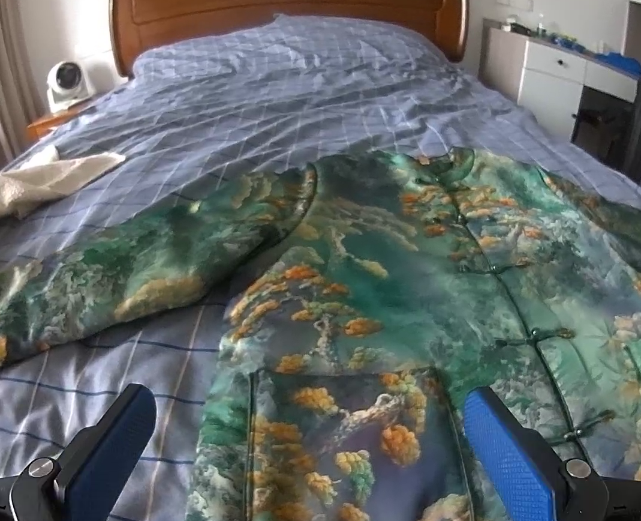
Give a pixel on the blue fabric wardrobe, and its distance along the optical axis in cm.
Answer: not in the image
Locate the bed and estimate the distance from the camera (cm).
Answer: column 251, row 138, 65.4cm
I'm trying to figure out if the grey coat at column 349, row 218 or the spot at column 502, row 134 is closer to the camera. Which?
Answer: grey coat not visible
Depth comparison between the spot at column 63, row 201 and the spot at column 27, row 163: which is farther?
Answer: the spot at column 27, row 163
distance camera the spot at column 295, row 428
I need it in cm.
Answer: ~19.2cm
